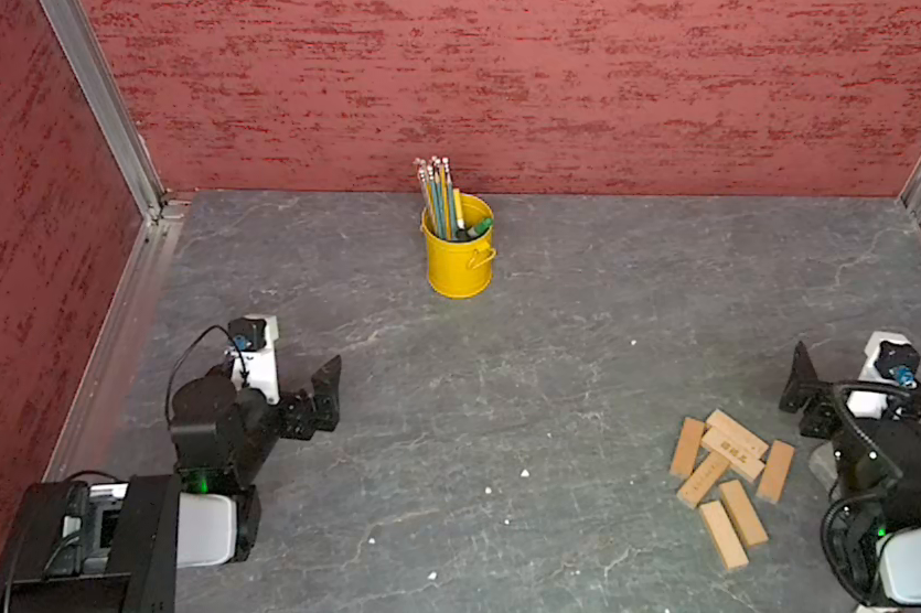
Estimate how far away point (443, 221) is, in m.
1.06
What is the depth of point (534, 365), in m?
1.05
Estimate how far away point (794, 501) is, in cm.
93.2
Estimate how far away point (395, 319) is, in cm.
109.4
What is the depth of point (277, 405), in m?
0.84
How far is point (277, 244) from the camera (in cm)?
118.5
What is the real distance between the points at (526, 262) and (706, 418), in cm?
33.8
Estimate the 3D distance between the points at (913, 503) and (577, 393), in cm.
42.0
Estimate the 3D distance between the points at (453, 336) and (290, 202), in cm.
35.7
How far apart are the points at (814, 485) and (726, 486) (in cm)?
10.8
